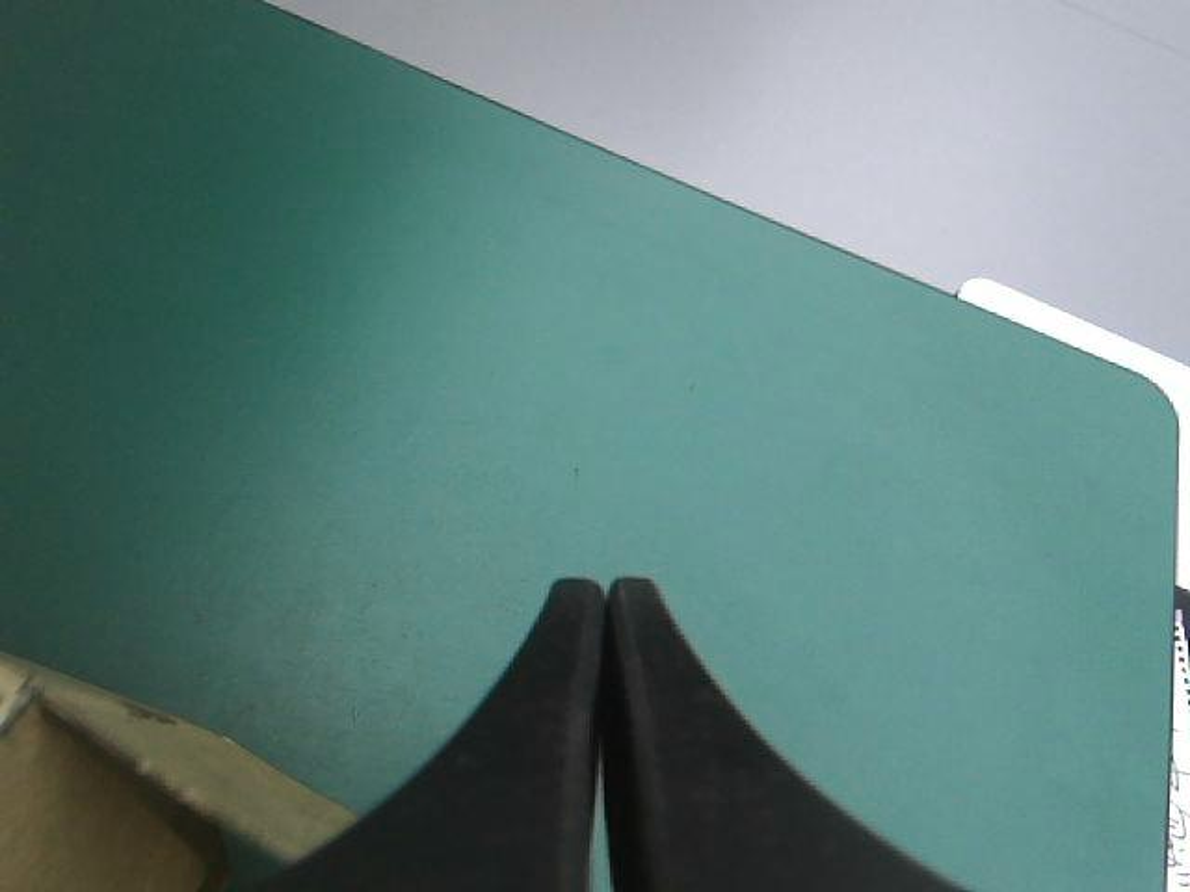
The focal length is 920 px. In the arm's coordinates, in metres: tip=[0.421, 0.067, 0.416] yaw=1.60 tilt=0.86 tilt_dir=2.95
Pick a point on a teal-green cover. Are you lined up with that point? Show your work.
Teal-green cover: pixel (369, 357)
Spot straight below the gripper: (404, 803)
Error right in the image ≈ -0.042 m
Error up in the image ≈ 0.219 m
Image right, in the arm's axes = (cos(yaw), sin(yaw)) = (cos(1.60), sin(1.60)) = (-0.029, 1.000)
Image up, in the arm's axes = (-sin(yaw), cos(yaw)) = (-1.000, -0.029)
Move = error right × image right + error up × image up = -0.042 × (-0.029, 1.000) + 0.219 × (-1.000, -0.029) = (-0.218, -0.048) m
Goal = tip + move = (0.421, 0.067) + (-0.218, -0.048) = (0.203, 0.019) m
Distance to move = √((-0.218)² + (-0.048)²) = 0.223 m
Lined up (within 0.02 m)? 0.223 ≥ 0.02, so no
